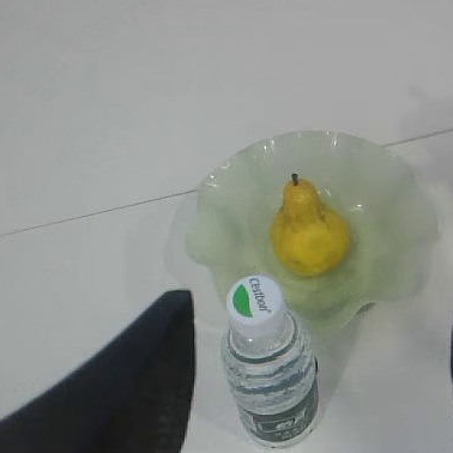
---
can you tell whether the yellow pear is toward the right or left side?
right
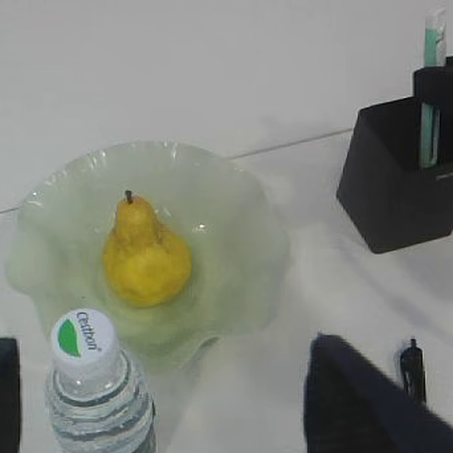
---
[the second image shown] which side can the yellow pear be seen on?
left
